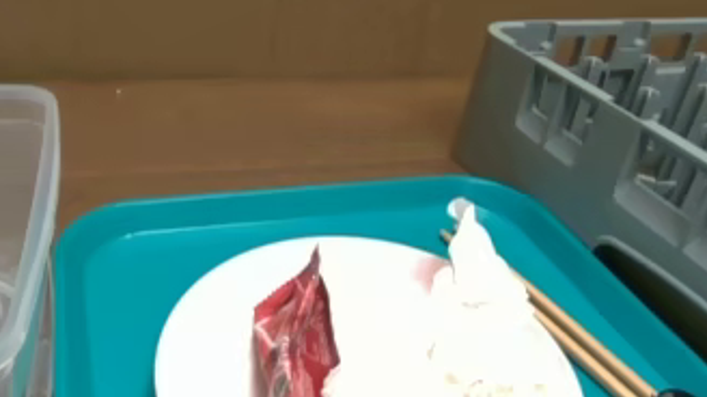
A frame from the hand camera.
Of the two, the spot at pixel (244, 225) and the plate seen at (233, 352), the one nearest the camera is the plate seen at (233, 352).
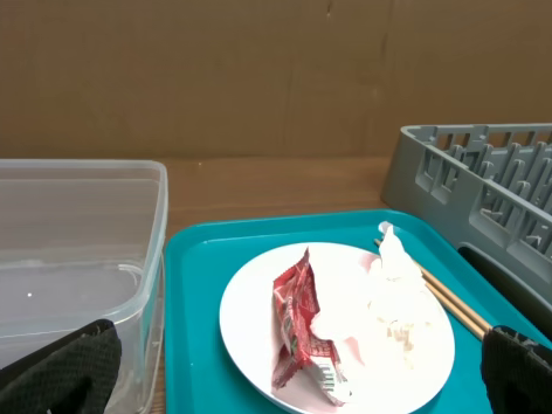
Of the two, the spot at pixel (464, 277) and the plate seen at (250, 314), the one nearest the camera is the plate seen at (250, 314).
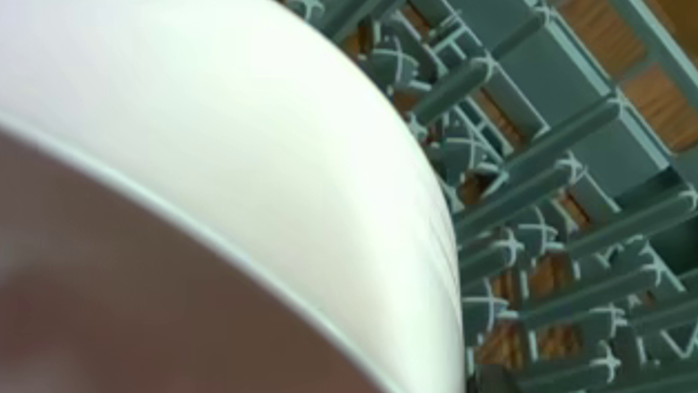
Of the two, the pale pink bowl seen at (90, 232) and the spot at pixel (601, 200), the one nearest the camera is the pale pink bowl seen at (90, 232).
